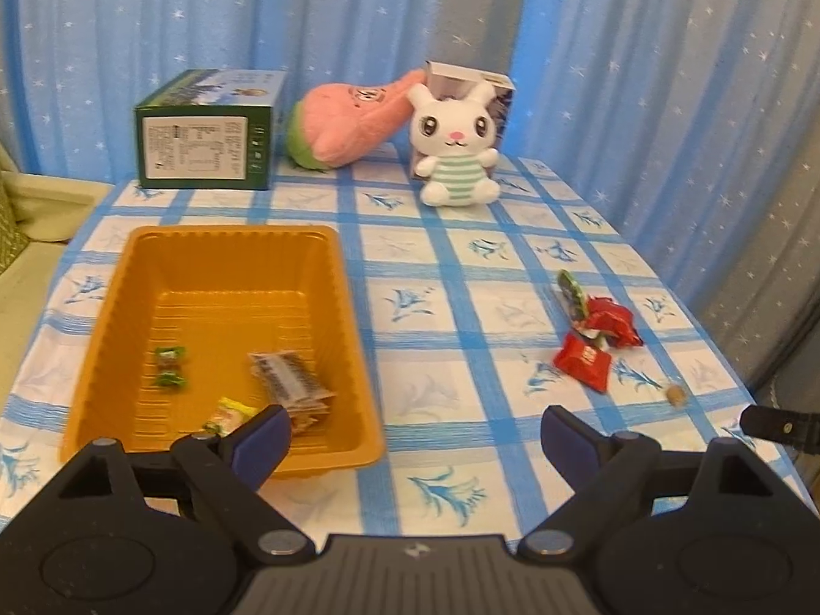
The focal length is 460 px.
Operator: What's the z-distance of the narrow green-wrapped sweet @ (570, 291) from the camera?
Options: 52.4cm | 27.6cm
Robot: 52.4cm
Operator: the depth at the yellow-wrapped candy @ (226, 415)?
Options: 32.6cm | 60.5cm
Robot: 32.6cm
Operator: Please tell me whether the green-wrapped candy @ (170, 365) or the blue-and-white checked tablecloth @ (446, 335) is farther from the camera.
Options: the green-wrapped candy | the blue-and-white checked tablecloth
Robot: the blue-and-white checked tablecloth
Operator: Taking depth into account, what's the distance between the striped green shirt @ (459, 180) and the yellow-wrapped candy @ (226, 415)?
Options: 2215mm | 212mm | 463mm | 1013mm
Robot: 463mm
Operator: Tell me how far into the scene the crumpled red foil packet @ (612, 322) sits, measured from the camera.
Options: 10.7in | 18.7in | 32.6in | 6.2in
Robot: 18.7in
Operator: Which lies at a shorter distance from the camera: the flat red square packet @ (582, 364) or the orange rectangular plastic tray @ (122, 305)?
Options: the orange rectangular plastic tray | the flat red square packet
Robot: the orange rectangular plastic tray
